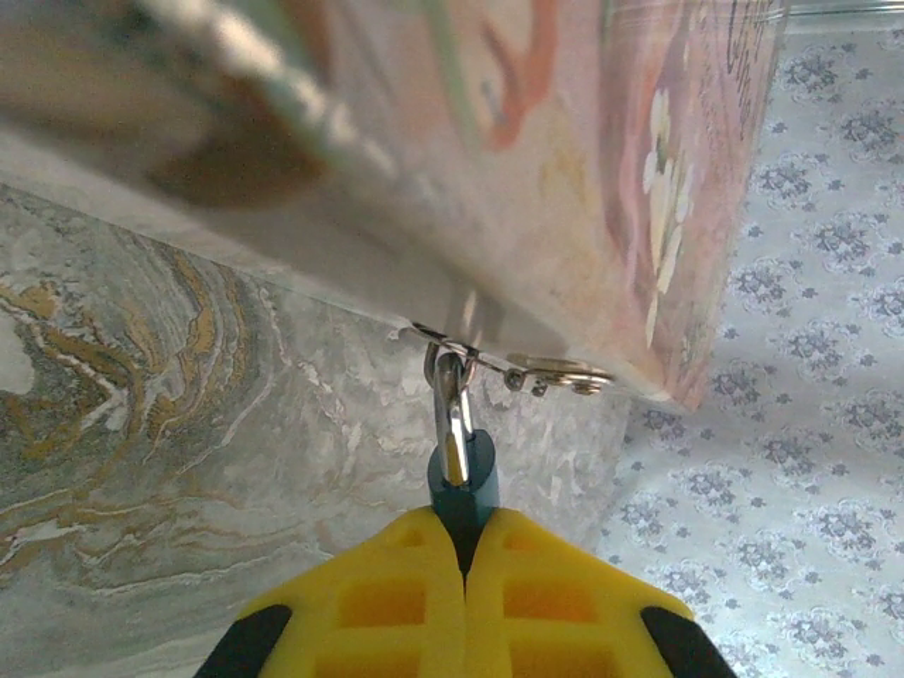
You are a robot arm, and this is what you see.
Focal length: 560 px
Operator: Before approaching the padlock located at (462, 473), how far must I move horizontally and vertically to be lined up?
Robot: You'd go 0.1 cm left and 1.2 cm up.
